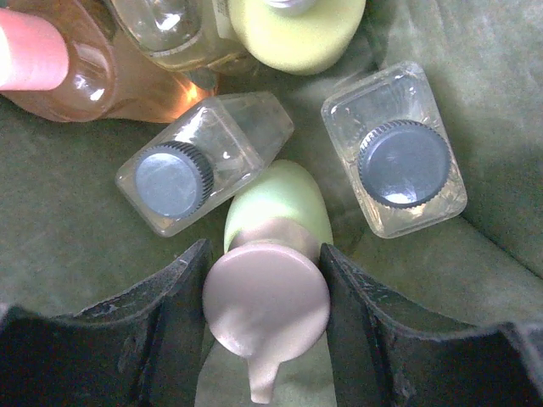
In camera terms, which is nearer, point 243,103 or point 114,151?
point 243,103

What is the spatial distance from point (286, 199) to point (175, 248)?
9.8cm

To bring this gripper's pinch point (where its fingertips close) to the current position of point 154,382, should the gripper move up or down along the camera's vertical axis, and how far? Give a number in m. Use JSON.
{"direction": "down", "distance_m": 0.018}

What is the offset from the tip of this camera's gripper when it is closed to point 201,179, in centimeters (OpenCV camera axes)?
(-3.3, -3.1, 0.2)

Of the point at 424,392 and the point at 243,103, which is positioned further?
the point at 243,103

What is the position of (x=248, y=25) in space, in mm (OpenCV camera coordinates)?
(-12, -96, 176)

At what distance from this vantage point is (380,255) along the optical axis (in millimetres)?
216

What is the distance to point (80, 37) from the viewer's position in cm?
15.1

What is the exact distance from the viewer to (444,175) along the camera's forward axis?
0.129 m

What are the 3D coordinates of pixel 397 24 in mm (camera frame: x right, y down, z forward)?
(74, -106, 193)

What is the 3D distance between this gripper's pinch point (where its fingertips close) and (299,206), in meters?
0.038

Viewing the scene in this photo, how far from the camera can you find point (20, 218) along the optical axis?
147mm

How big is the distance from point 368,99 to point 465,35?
4.4 cm

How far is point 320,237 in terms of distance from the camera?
16.8 centimetres

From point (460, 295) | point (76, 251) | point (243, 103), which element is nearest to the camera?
point (460, 295)

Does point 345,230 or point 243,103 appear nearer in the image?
point 243,103

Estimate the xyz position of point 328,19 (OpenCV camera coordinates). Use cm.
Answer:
(2.9, -9.3, 16.5)

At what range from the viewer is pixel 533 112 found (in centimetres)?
11.6

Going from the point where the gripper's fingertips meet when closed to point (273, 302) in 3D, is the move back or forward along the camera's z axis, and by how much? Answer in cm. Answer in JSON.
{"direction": "back", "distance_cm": 3.5}

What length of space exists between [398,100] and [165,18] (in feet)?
0.377

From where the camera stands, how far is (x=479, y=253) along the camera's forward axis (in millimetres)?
156

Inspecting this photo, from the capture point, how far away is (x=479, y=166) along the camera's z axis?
0.166 metres

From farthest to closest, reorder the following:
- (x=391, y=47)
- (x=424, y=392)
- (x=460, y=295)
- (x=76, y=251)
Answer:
(x=391, y=47) → (x=76, y=251) → (x=460, y=295) → (x=424, y=392)

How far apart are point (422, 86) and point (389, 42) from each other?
0.330ft

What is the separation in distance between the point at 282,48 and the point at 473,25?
0.090m

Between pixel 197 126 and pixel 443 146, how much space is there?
105 millimetres

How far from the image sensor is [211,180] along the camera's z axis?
160 millimetres
